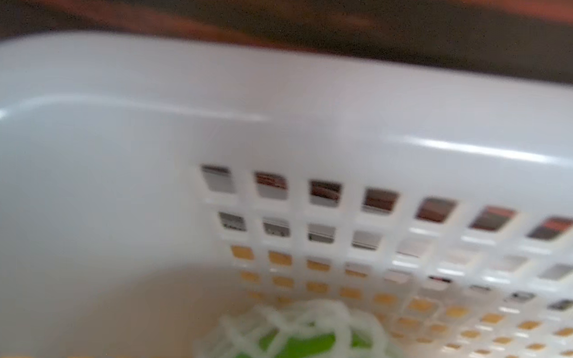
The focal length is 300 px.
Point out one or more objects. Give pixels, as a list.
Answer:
- white basket [106,173]

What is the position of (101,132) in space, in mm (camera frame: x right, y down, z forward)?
(-32, -7, 57)

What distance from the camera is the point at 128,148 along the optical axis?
0.194ft

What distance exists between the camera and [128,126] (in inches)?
2.20

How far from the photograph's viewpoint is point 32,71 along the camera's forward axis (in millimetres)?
55

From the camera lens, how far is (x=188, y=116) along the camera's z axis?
52 mm

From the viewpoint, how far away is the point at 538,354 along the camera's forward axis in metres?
0.090

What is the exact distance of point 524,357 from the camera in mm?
95

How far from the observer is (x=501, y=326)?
0.267 ft

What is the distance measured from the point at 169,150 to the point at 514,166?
5.9 centimetres

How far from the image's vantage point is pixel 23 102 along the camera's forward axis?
5.5cm

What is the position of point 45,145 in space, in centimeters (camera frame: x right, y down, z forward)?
(-4.2, -0.5, 5.9)

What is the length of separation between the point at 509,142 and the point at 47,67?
7.4 centimetres
